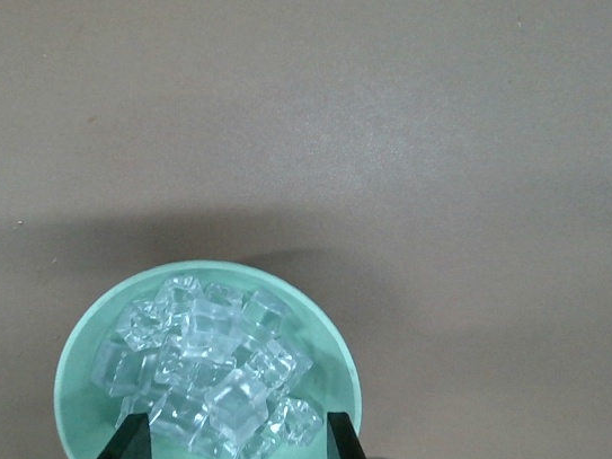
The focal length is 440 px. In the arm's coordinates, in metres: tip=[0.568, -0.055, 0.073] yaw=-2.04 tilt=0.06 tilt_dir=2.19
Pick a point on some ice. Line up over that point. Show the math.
Ice: at (209, 365)
Where the gripper would land: (246, 371)
Gap right in the image ≈ -0.019 m
Gap up in the image ≈ 0.003 m
Image right, in the arm's axes = (cos(yaw), sin(yaw)) = (cos(-2.04), sin(-2.04)) = (-0.452, -0.892)
Image up, in the arm's axes = (-sin(yaw), cos(yaw)) = (0.892, -0.452)
Move = gap right × image right + gap up × image up = -0.019 × (-0.452, -0.892) + 0.003 × (0.892, -0.452) = (0.011, 0.016) m
Goal = tip + move = (0.568, -0.055) + (0.011, 0.016) = (0.579, -0.039) m
Distance to move = √(0.011² + 0.016²) = 0.019 m
Lined up before moving (within 0.02 m)? 0.019 < 0.02, so yes
